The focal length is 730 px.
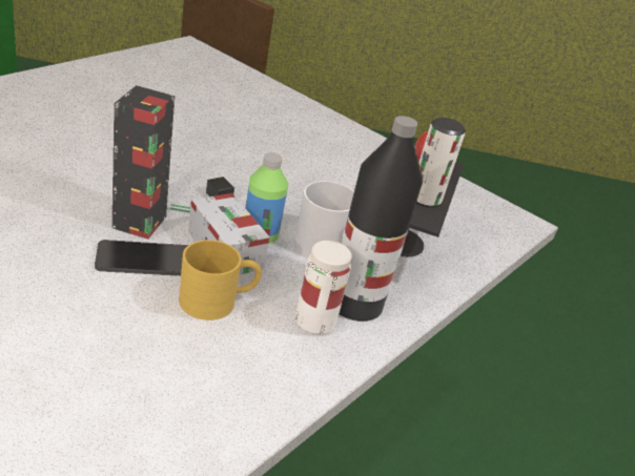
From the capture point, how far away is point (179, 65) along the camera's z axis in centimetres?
175.3

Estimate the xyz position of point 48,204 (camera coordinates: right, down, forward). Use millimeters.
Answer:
(-445, -56, 1200)

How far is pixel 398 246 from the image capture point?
1.040m

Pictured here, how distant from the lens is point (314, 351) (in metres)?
1.030

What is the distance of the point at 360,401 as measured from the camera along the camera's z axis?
2.152 metres

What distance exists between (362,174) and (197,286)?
0.273m

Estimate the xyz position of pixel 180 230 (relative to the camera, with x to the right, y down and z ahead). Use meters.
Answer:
(-0.228, -0.012, 1.208)

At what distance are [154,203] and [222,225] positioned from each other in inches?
4.63

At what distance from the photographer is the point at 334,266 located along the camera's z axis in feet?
3.238

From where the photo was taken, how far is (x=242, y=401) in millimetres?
928

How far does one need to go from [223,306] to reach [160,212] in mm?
242

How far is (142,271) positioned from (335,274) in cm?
30.5

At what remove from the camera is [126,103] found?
1.057 metres

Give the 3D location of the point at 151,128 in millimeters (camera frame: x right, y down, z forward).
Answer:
(-240, -159, 1061)

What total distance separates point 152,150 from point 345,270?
339 millimetres

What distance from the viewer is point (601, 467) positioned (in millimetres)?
2122

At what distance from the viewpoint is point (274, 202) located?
117.6 cm

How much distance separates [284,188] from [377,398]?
1.170 m
